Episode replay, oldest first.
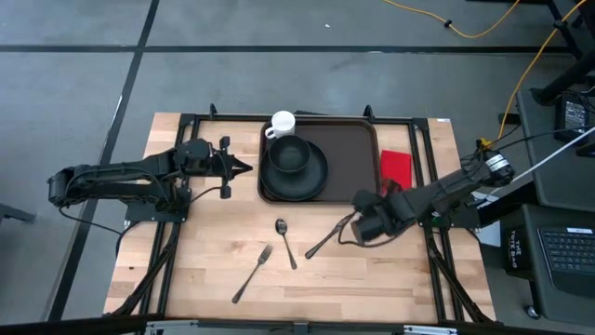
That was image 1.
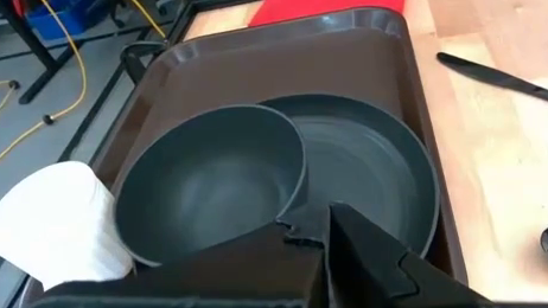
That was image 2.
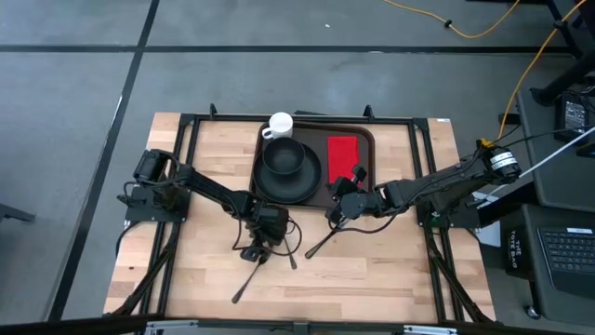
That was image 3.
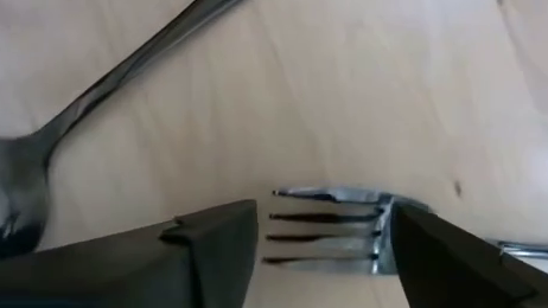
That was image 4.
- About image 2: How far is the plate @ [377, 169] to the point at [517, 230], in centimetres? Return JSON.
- {"result_cm": 11.3}
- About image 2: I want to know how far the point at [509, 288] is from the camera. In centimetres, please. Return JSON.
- {"result_cm": 25.0}
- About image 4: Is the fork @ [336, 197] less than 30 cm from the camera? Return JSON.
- {"result": true}
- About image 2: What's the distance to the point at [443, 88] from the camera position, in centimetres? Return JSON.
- {"result_cm": 40.1}
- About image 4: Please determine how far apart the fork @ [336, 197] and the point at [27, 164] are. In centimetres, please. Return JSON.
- {"result_cm": 7.9}
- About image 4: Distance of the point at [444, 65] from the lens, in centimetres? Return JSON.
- {"result_cm": 13.0}
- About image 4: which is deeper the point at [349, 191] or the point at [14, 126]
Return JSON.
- {"result": "point at [349, 191]"}
